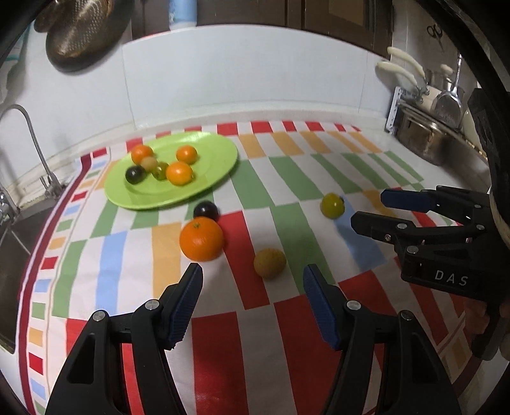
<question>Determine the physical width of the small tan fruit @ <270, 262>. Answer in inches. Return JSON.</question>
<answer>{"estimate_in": 1.1}</answer>
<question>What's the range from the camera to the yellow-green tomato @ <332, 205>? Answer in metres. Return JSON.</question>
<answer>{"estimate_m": 0.201}</answer>
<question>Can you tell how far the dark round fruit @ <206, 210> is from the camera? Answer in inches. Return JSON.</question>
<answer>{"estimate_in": 7.6}</answer>
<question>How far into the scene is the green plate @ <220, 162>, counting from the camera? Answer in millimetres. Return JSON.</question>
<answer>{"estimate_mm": 273}</answer>
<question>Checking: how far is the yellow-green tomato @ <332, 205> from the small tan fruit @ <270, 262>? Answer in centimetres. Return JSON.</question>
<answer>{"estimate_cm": 10.0}</answer>
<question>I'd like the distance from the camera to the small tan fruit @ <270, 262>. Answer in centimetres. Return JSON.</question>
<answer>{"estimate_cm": 15.2}</answer>
